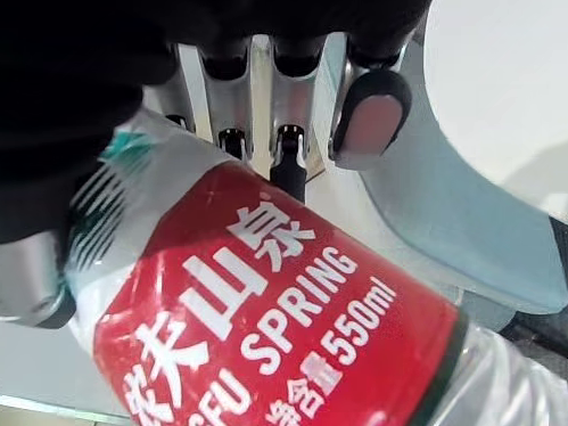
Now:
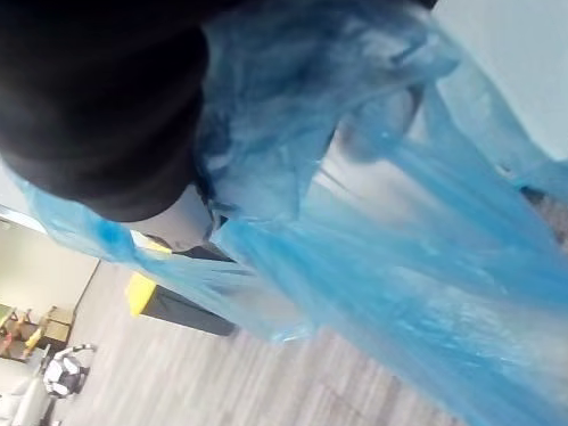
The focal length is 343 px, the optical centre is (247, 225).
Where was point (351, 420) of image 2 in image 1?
out of view
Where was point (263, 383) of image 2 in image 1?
out of view
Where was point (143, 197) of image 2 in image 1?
on the gripper
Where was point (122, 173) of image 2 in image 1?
on the gripper
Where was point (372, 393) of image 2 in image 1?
out of view
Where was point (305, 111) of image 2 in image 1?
out of view
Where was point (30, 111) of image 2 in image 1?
on the gripper
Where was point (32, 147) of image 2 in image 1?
on the gripper
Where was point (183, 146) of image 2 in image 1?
on the gripper
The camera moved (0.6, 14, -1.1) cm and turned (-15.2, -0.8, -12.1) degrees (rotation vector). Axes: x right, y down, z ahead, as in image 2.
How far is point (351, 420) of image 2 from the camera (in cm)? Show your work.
Match in image 1: out of view, so can't triangulate
Depth ≈ 82.2 cm
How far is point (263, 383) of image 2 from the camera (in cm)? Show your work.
Match in image 1: out of view, so can't triangulate
Depth ≈ 111.6 cm
